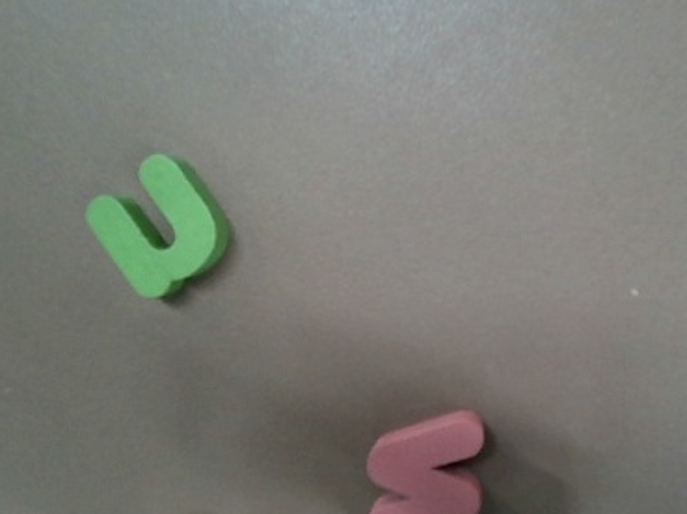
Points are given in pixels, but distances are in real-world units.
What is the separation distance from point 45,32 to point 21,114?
0.018 meters

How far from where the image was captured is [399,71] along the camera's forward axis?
152 mm

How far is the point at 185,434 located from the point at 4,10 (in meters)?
0.100

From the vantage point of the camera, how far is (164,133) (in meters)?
0.162

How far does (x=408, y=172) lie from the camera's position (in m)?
0.153

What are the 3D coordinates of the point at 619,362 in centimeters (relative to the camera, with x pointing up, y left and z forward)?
(-2.2, -5.9, 14.7)

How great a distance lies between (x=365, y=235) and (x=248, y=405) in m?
0.046

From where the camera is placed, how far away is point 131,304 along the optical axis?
0.546 ft

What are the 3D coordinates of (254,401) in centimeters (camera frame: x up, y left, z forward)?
(-3.2, 1.9, 16.3)

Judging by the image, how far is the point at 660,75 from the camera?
0.142 meters

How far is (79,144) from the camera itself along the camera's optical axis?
16.6 centimetres

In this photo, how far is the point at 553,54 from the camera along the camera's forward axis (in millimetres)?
145

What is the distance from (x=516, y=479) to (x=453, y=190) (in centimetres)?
6.4

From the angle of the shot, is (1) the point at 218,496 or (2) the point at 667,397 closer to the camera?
(2) the point at 667,397

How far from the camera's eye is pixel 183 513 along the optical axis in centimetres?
16.8

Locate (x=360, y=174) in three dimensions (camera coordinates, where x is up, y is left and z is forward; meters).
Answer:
(0.017, -0.004, 0.155)

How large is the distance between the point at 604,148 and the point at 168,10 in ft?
0.315

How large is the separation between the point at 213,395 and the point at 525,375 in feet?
0.227

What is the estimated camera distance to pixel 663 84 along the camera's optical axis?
14.2 cm
